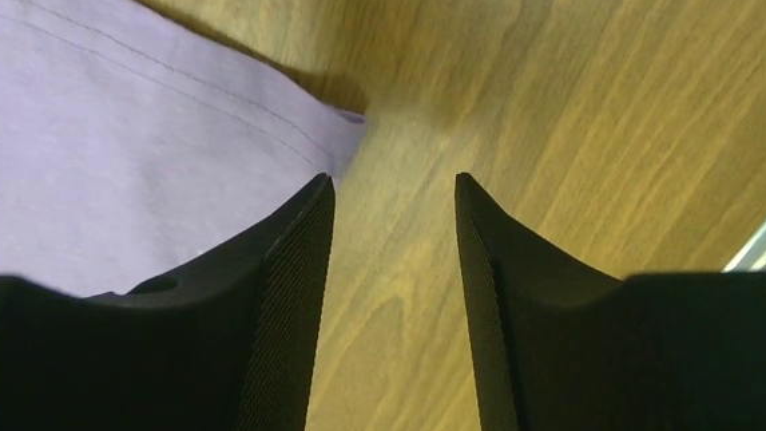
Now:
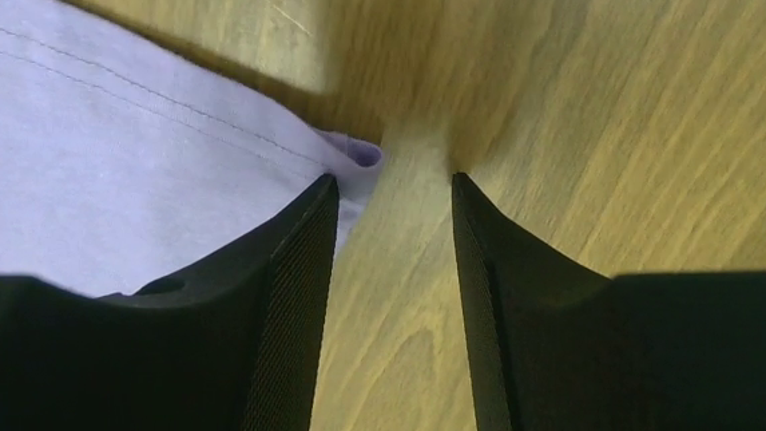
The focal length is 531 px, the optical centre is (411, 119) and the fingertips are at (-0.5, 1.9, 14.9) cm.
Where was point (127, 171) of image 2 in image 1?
[118, 137]
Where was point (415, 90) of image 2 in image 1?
[397, 66]
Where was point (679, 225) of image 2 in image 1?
[627, 198]
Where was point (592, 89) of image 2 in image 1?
[555, 71]
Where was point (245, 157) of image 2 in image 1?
[236, 124]
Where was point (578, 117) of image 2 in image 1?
[542, 96]
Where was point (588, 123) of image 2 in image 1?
[551, 102]
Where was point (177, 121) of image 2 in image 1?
[171, 87]
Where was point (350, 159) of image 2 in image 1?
[336, 128]
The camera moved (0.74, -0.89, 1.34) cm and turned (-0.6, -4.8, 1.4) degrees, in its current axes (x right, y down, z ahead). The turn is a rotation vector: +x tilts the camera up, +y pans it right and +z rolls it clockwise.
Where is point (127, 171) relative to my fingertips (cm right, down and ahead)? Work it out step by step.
Match in image 1: (118, 137)
Lens distortion: small
Without the rotation = (118, 137) rotated by (0.6, 4.8, -1.4) degrees = (174, 137)
Shift in x = 174 - 127 = 47 px
Pixels from centre = 174 - 411 = -237 px
Depth = (focal length * move right - pixels from centre * move ahead) / shift = (531 * 0.74 - (-237) * 1.34) / 47 = (392.94 - (-317.58)) / 47 = 710.52 / 47 = 15.1 cm
Right of the camera = (x - centre x) * depth / focal length = (127 - 411) * 15.1 / 531 = -8.1 cm
Down from the camera = (y - centre y) * depth / focal length = (171 - 119) * 15.1 / 531 = 1.5 cm
Offset = (right, down, depth) - fingertips = (-8.1, 1.5, 15.1) - (-0.5, 1.9, 14.9) = (-7.6, -0.4, 0.2) cm
Between the fingers? no
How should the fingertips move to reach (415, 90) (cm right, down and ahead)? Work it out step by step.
Match in image 1: (397, 66)
Lens distortion: small
Without the rotation = (397, 66) rotated by (0.6, 4.8, -1.4) degrees = (440, 60)
Shift in y = 60 - 90 = -30 px
Pixels from centre = 60 - 119 = -59 px
Depth = (focal length * move down - pixels from centre * move ahead) / shift = (531 * (-0.89) - (-59) * 1.34) / (-30) = (-472.59 - (-79.06)) / (-30) = -393.53 / (-30) = 13.1 cm
Right of the camera = (x - centre x) * depth / focal length = (415 - 411) * 13.1 / 531 = 0.1 cm
Down from the camera = (y - centre y) * depth / focal length = (90 - 119) * 13.1 / 531 = -0.7 cm
Offset = (right, down, depth) - fingertips = (0.1, -0.7, 13.1) - (-0.5, 1.9, 14.9) = (0.6, -2.6, -1.8) cm
Between the fingers? no
